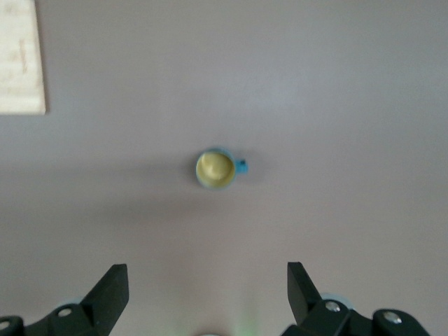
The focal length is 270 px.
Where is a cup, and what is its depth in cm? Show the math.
Position in the image: (218, 168)
Edge pixels: (206, 149), (230, 183)
Size in the image = sqrt((230 - 206)^2 + (183 - 149)^2) = 42 px
True size: about 9.5 cm
Distance from the camera = focal length * true size / size in the image = 270 * 9.5 / 42 = 61.1 cm
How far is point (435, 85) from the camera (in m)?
0.602
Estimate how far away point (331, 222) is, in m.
0.659
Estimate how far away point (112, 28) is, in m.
0.584
